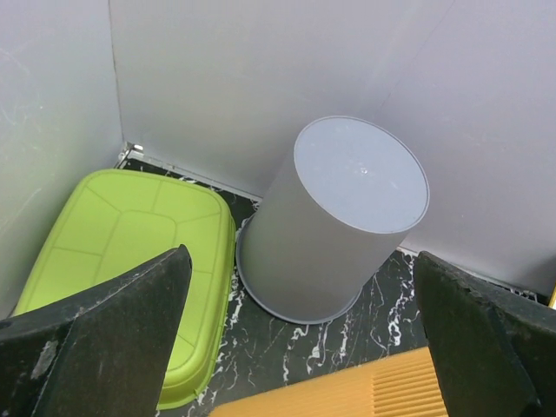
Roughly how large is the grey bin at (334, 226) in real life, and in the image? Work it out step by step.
Physical span ~ 34.1 cm
Opposite edges: (257, 302), (394, 135)
Span in pixels = sqrt((394 - 257)**2 + (302 - 135)**2) = 216 px
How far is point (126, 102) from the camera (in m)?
0.644
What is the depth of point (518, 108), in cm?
54.0
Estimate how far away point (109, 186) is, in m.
0.577
